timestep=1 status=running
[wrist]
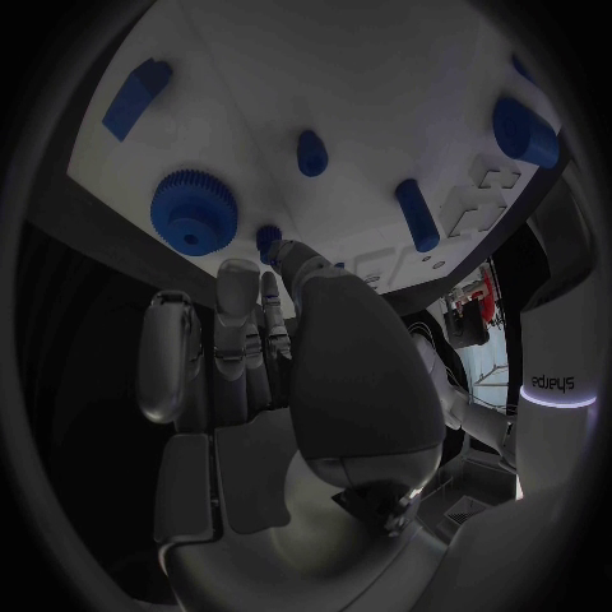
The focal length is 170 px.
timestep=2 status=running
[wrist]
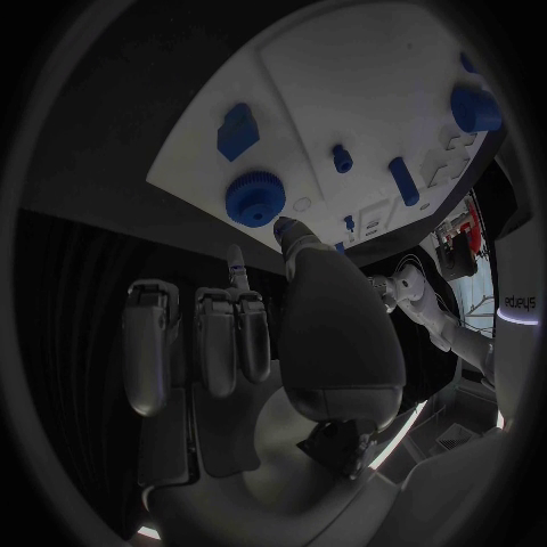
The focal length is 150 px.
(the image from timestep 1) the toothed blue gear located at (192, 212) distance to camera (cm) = 8.4
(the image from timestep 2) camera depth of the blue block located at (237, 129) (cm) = 6.5
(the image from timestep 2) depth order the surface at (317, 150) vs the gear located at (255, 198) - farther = gear located at (255, 198)
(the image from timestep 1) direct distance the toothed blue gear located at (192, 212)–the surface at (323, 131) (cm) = 8.1
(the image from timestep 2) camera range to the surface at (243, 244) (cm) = 25.7
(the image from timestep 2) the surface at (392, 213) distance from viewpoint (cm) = 21.5
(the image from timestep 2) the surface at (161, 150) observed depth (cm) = 8.2
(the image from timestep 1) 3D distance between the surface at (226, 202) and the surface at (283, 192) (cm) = 3.6
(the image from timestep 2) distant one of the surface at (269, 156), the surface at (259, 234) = surface at (259, 234)
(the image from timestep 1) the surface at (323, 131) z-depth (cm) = 6.4
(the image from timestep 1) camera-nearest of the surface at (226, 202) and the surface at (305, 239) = surface at (226, 202)
